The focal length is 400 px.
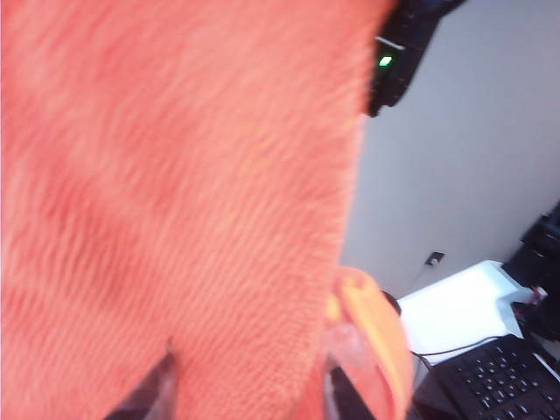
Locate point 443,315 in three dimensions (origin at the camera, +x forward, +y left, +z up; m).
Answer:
(0.640, -0.250, -0.168)

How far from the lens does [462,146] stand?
4.696ft

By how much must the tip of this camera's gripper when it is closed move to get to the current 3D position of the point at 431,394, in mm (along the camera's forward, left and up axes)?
(438, -202, -207)

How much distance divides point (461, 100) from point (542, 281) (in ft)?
2.614

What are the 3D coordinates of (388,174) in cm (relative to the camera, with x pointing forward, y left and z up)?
(142.0, -35.9, 13.0)

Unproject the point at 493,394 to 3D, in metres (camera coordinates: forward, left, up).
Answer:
(0.529, -0.273, -0.244)

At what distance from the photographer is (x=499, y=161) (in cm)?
152.0

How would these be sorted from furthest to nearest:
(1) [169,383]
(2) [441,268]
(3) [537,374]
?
(2) [441,268], (3) [537,374], (1) [169,383]

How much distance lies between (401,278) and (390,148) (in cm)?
74.4

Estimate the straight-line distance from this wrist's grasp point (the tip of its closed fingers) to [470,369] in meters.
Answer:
0.566

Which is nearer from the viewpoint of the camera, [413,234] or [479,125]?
[479,125]

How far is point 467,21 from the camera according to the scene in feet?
3.770

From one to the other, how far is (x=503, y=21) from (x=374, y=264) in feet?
3.258

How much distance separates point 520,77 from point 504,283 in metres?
0.930

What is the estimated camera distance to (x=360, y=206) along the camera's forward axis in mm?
1482

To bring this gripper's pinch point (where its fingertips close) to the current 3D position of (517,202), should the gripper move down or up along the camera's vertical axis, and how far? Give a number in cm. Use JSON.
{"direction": "up", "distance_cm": 7.3}

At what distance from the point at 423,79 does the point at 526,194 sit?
2.692 feet

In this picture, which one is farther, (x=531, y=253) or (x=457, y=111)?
(x=457, y=111)

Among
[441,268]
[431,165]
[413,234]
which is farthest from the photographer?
[441,268]

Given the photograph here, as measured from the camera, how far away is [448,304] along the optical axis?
656 millimetres

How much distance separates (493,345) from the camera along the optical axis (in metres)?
0.589

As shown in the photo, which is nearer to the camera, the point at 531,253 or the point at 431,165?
the point at 531,253

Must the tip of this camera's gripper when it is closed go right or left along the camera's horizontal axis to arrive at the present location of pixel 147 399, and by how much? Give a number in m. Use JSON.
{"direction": "left", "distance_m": 0.019}

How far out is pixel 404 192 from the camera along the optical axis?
1494 millimetres

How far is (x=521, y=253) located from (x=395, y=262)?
3.449 ft

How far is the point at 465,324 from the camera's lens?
62.5 centimetres

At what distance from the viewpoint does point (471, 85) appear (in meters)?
1.283
